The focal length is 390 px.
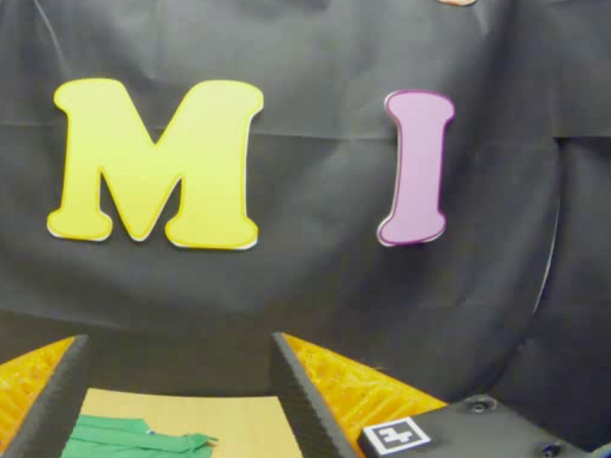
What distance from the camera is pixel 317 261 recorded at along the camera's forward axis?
2.190ft

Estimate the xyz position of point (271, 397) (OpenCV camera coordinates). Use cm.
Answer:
(-3.8, 38.1, 70.9)

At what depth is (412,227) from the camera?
0.705m

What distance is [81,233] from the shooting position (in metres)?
0.550

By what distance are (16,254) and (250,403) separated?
0.533 m

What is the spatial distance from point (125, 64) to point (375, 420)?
670mm

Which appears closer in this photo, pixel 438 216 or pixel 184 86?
pixel 184 86

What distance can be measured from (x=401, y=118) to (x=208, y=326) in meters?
0.538

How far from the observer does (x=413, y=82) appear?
0.686m

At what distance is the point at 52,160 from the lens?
1.716ft

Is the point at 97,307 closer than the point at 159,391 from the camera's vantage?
Yes

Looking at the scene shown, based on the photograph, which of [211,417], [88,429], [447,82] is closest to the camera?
[88,429]

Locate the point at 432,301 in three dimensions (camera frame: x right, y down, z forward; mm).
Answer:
(267, 168, 748)

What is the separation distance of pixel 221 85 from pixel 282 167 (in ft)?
0.616

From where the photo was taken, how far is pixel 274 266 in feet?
2.124

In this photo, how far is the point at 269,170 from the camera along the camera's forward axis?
632mm

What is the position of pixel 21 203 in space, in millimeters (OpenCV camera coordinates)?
(-464, -36, 512)

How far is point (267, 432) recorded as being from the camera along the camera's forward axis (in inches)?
23.19

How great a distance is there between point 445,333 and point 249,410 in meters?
0.431

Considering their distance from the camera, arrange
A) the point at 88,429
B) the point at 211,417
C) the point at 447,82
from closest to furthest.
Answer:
1. the point at 88,429
2. the point at 211,417
3. the point at 447,82

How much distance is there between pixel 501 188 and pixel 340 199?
1.245 ft

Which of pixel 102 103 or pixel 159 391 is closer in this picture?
pixel 102 103

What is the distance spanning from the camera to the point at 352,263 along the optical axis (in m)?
0.687
